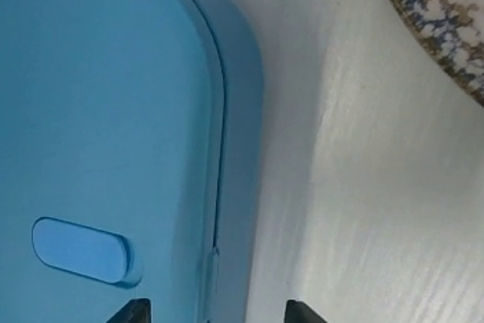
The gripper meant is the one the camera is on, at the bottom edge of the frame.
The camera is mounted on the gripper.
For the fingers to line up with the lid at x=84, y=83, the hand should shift 4.0cm to the left.
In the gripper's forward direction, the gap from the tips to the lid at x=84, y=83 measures 6.2cm.
